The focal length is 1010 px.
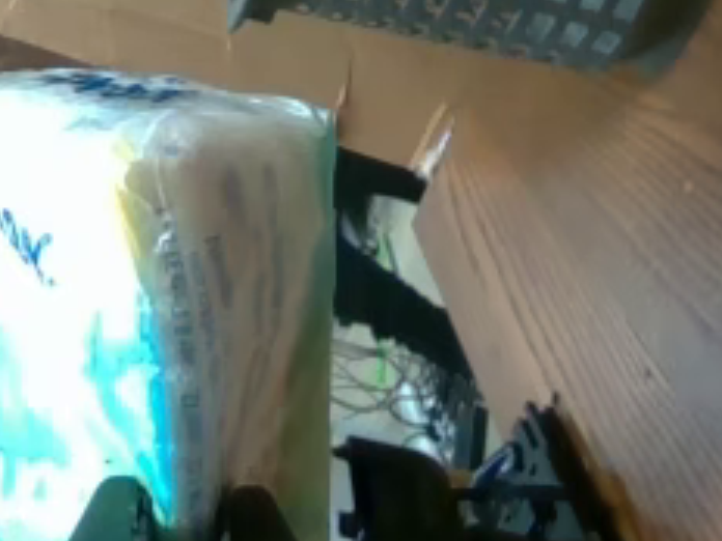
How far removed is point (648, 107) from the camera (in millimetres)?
673

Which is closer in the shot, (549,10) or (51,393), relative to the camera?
(51,393)

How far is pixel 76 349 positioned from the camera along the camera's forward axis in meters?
0.09

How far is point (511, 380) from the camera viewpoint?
0.75 meters

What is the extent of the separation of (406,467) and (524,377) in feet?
0.76

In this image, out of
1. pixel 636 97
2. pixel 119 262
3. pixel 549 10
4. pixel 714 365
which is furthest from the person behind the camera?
pixel 636 97

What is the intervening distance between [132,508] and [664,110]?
0.62 metres

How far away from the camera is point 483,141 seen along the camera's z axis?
0.92 meters

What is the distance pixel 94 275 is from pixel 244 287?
14 mm

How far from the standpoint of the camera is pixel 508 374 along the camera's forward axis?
76.3 centimetres

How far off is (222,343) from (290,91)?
2.912 feet

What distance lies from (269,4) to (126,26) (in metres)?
0.36

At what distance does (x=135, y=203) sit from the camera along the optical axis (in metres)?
0.08

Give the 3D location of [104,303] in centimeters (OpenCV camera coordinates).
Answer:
(-2.3, 0.3, 8.9)

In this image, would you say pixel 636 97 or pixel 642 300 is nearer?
pixel 642 300

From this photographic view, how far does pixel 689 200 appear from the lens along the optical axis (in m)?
0.61

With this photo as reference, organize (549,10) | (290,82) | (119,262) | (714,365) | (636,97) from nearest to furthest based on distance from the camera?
(119,262)
(714,365)
(549,10)
(636,97)
(290,82)

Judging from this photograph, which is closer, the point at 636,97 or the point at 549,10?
the point at 549,10

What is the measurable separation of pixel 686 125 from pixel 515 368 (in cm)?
21.6

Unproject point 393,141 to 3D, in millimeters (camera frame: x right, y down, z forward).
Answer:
(30, -132, 1037)

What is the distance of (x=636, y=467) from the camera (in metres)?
0.59

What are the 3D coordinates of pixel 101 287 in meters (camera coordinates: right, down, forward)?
(-0.023, 0.002, 0.088)

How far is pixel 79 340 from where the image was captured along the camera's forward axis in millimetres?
93
